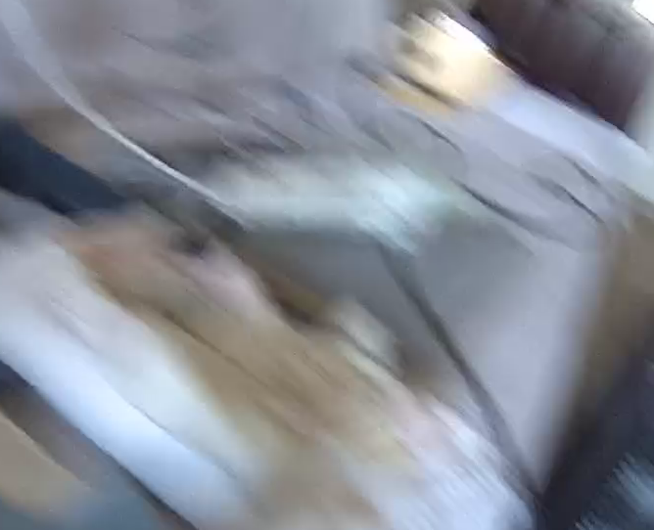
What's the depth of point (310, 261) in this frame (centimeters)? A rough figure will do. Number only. 61
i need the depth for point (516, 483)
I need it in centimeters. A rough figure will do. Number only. 55
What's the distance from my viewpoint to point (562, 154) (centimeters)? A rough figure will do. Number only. 155
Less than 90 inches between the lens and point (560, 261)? yes
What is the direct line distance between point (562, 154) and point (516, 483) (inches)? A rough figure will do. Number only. 45
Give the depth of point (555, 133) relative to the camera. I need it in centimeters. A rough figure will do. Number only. 166
